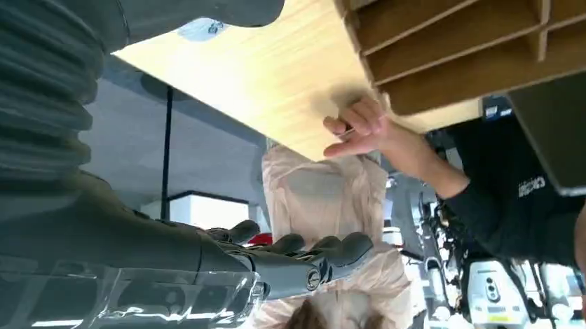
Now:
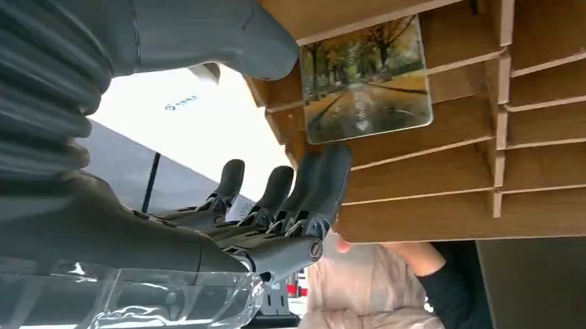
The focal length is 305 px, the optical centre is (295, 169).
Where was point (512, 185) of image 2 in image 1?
[561, 11]
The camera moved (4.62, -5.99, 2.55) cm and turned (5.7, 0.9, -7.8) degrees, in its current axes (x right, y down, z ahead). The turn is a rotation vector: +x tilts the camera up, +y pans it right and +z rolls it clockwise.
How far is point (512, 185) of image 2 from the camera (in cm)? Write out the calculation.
In image 1: (561, 11)
Lens distortion: small
Corrected for the turn = (561, 11) rotated by (-5.7, -0.9, 7.8) degrees = (559, 84)
Shift in y = 84 - 185 = -101 px
Pixels from centre = 84 - 169 = -85 px
Depth = (focal length * move down - pixels from centre * move ahead) / shift = (305 * (-5.99) - (-85) * 2.55) / (-101) = (-1826.95 - (-216.75)) / (-101) = -1610.2 / (-101) = 15.9 cm
